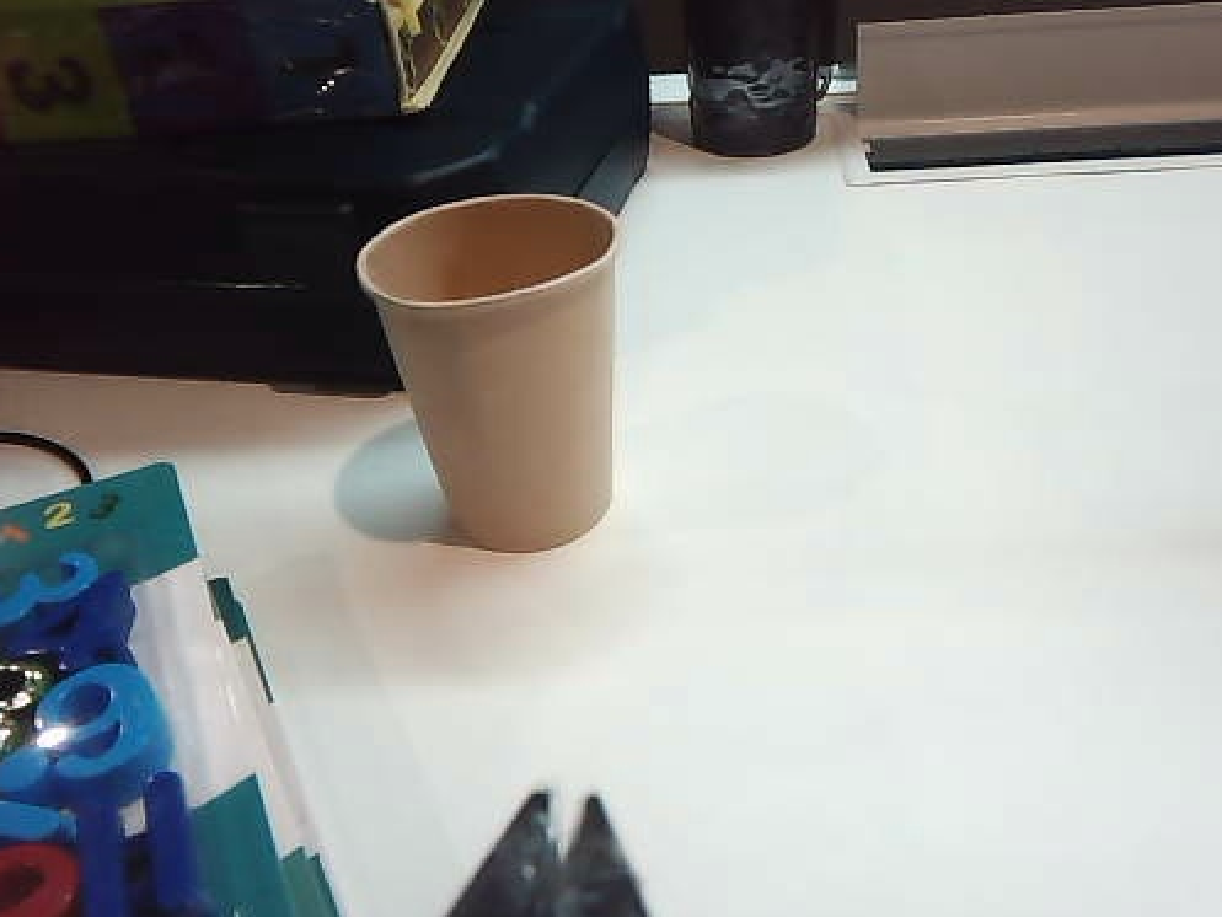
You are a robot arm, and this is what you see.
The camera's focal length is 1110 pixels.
[INFO] the beige paper cup near (500, 369) width across: 0.062 metres.
[INFO] length (the beige paper cup near (500, 369)): 0.109 metres.
[INFO] depth of the beige paper cup near (500, 369): 0.306 metres.
